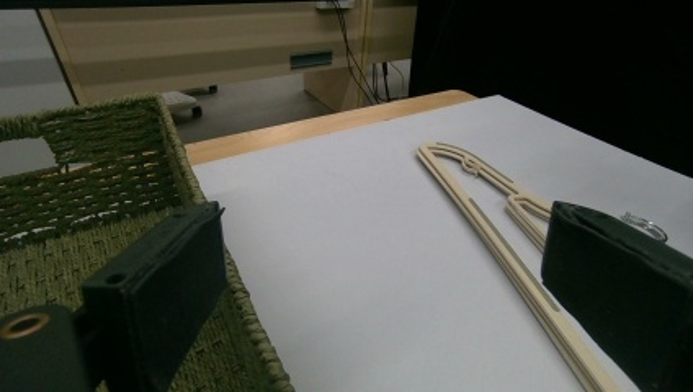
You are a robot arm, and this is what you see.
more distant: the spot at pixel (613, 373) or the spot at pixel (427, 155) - the spot at pixel (427, 155)
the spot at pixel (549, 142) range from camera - 557 mm
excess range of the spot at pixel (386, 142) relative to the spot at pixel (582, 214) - 434 mm
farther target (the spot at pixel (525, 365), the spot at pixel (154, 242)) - the spot at pixel (525, 365)
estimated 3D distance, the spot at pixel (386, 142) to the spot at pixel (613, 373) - 358 mm
